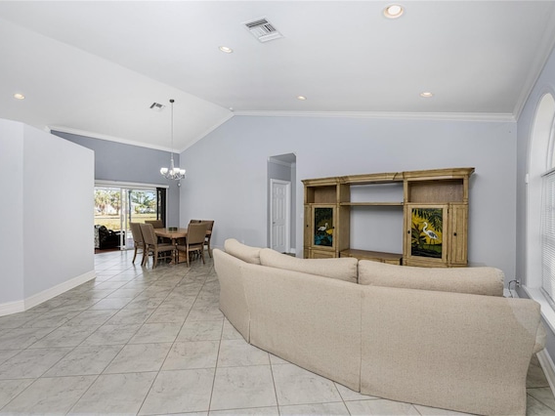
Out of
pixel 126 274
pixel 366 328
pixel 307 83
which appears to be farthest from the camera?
pixel 126 274

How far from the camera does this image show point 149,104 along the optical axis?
6026mm

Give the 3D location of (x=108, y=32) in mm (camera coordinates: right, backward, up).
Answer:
(-1919, -3048, 1991)

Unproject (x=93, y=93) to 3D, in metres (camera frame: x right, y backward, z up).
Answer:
(-3.59, -5.21, 2.23)

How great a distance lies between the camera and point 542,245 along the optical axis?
117 inches

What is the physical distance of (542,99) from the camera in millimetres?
2572

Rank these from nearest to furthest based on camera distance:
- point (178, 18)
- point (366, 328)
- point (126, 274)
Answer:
point (366, 328) → point (178, 18) → point (126, 274)

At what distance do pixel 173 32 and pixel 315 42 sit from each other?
149 cm

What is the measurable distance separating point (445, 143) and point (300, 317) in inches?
146

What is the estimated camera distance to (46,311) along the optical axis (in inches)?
127

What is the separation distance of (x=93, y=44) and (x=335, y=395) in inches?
180

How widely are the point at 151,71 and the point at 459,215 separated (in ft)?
15.8

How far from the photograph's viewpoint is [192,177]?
8.33 meters

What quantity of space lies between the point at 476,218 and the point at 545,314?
1980 mm

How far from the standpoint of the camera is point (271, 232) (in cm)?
691

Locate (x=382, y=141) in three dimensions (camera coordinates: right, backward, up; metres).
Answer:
(1.83, -4.87, 1.17)

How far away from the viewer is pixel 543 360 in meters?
2.26

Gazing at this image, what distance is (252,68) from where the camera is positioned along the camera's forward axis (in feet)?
11.7

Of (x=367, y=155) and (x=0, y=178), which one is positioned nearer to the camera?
(x=0, y=178)

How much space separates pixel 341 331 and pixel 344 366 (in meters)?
0.26

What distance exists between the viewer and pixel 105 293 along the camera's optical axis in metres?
3.93

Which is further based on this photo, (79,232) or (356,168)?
(356,168)

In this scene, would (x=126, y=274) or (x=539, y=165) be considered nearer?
(x=539, y=165)
